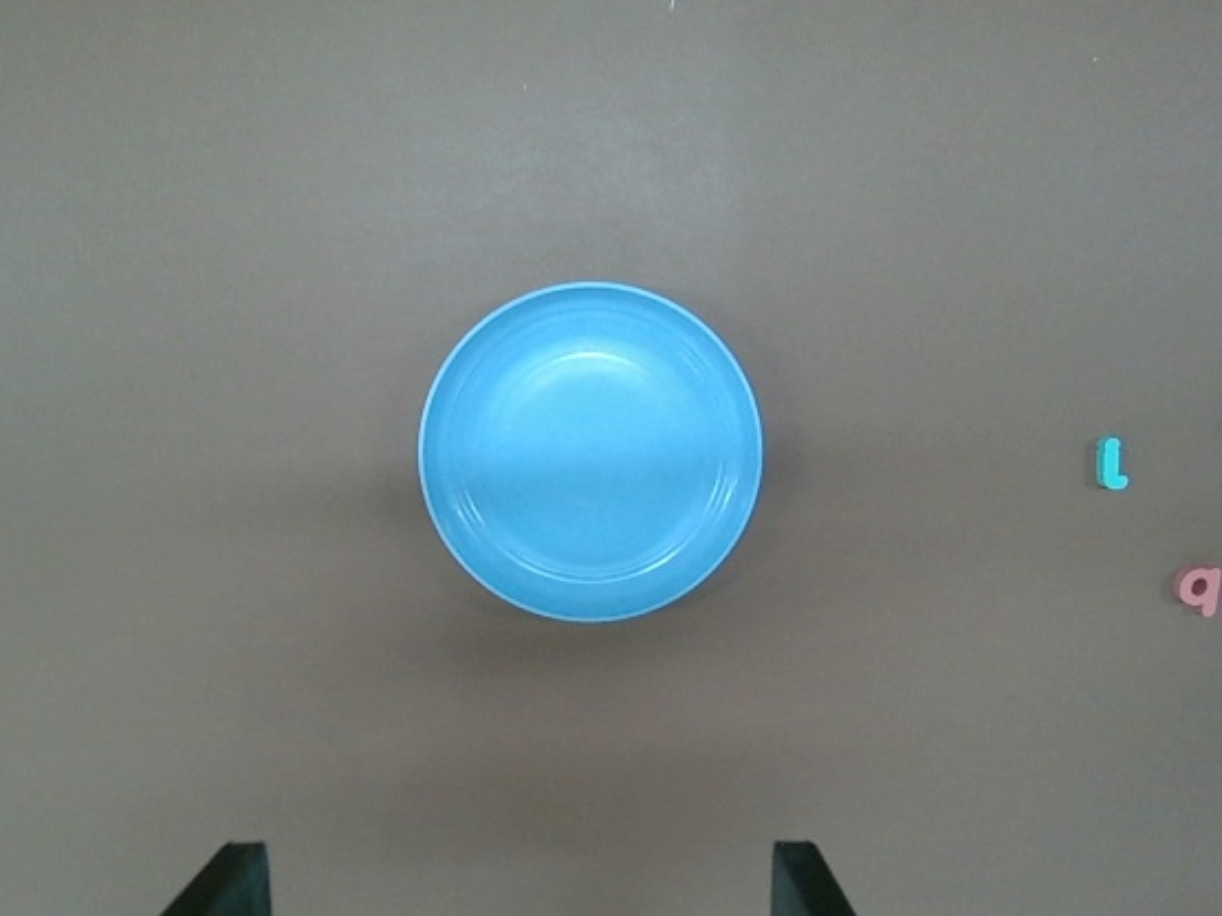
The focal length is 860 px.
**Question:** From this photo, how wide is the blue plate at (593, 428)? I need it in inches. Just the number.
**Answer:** 7.7

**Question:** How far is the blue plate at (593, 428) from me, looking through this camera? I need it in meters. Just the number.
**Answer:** 0.502

